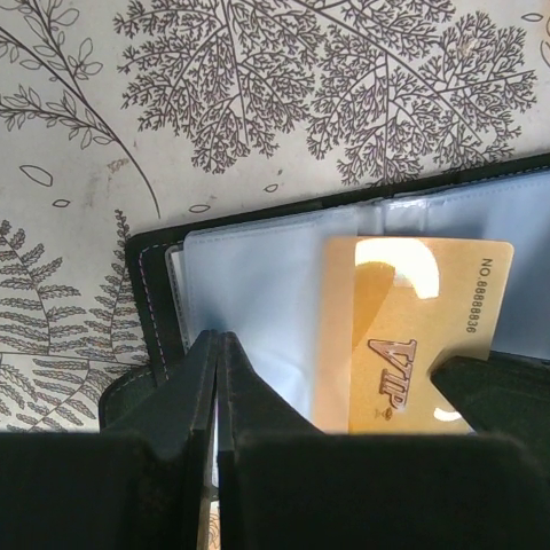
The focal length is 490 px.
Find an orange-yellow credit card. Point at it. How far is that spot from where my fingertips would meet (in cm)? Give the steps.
Where the fingertips would meet: pixel (218, 342), depth ≈ 14.9 cm
Orange-yellow credit card: pixel (410, 287), depth ≈ 14.9 cm
Forward = object depth − fingertip depth = 14.9 − 14.9 = 0.0 cm
Right of the fingertips ≈ 5.8 cm
Down from the fingertips ≈ -1.7 cm
Distance = √(forward² + right² + down²) = √(0.0² + 5.8² + (-1.7)²) = 6.0 cm
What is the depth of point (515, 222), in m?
0.154
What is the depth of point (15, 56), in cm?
11.6
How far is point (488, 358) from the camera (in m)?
0.157
